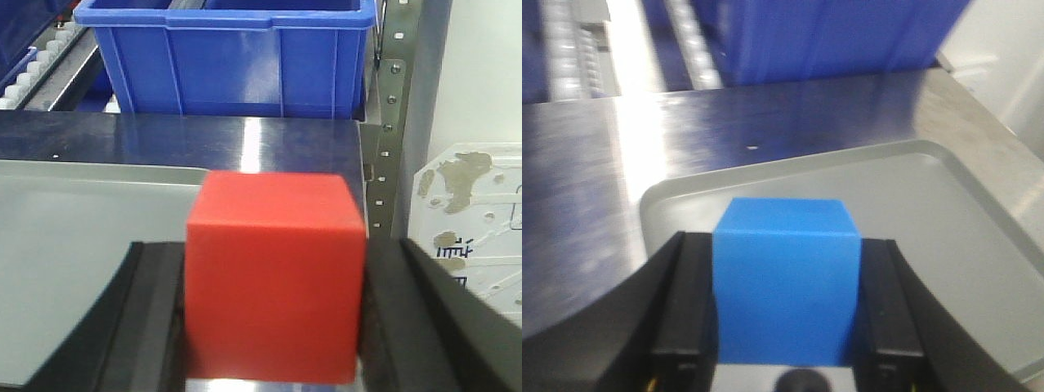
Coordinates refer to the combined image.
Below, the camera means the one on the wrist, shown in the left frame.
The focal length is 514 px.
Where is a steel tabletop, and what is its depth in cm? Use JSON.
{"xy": [291, 137], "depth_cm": 61.7}
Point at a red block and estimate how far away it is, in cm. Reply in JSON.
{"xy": [276, 271], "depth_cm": 9.3}
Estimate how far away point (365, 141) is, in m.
0.66
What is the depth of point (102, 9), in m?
0.61
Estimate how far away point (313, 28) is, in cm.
59.3
